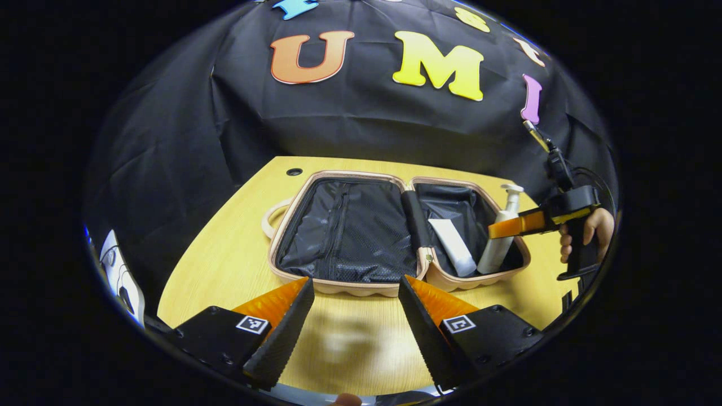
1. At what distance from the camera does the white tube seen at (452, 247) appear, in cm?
It's 28.6 cm away.
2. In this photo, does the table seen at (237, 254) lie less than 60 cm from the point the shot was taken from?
yep
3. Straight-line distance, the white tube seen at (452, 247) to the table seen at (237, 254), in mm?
Just about 384 mm.
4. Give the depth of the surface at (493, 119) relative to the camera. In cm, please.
Its depth is about 46.6 cm.
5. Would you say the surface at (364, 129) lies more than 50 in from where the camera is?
nope
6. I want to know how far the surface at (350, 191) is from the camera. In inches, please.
Its depth is about 14.7 in.
